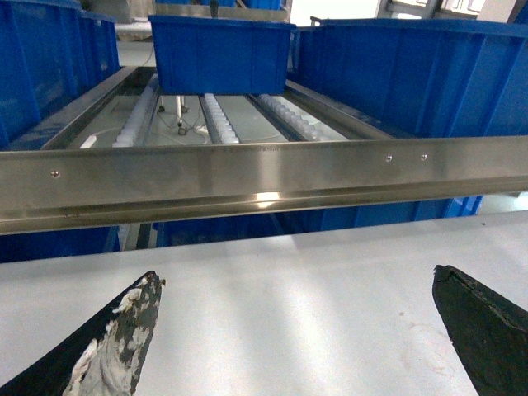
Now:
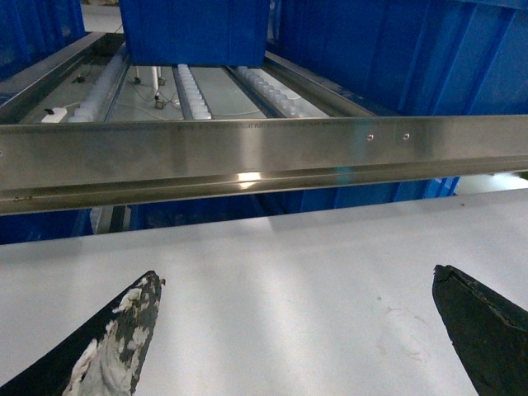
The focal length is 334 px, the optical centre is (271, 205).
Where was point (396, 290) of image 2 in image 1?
[417, 306]
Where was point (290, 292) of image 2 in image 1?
[314, 306]
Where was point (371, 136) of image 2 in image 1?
[390, 157]
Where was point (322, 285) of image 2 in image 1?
[344, 300]
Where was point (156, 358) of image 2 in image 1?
[188, 365]
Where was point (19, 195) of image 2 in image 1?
[70, 212]
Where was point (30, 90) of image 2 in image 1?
[78, 119]
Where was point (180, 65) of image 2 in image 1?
[206, 94]
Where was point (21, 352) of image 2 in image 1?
hidden
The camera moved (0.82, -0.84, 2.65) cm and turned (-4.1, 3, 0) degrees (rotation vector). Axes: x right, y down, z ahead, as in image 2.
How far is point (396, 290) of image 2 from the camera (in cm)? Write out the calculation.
In image 1: (417, 306)
Lens distortion: small
With the camera's turn undone = (417, 306) rotated by (4.1, -3, 0) degrees = (394, 279)
Shift in y = 279 − 290 = -11 px
Pixels from centre = 279 − 205 = 74 px
Depth = (focal length × move down − pixels from centre × move ahead) / shift = (334 × (-0.84) − 74 × 2.65) / (-11) = (-280.56 − 196.1) / (-11) = -476.66 / (-11) = 43.3 cm
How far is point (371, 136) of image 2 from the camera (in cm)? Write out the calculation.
In image 1: (390, 157)
Lens distortion: small
With the camera's turn undone = (390, 157) rotated by (4.1, -3, 0) degrees = (372, 133)
Shift in y = 133 − 136 = -3 px, too small to triangulate
Estimated depth ≈ 43.2 cm
